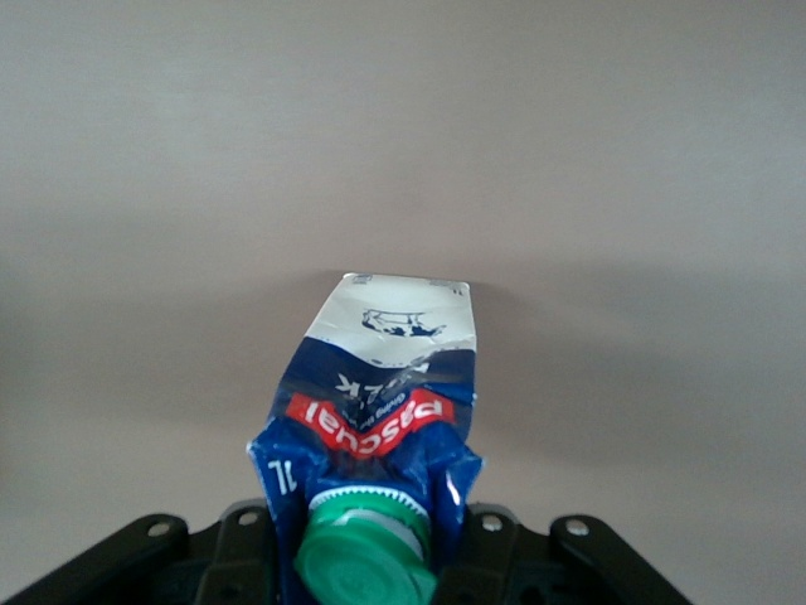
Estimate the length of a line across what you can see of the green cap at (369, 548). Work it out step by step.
Physical span ≈ 2.7 cm
Opposite edges: (300, 548), (422, 548)
Span in the image = 422 - 300 = 122 px
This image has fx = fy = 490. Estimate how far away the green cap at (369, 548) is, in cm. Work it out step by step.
Depth = focal length · physical span / span in the image = 490 · 2.7 / 122 = 10.8 cm
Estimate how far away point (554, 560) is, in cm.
10.2
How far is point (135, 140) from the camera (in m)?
0.314
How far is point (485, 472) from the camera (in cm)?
35.9
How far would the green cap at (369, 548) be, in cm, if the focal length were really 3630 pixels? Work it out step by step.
Depth = focal length · physical span / span in the image = 3630 · 2.7 / 122 = 80.3 cm
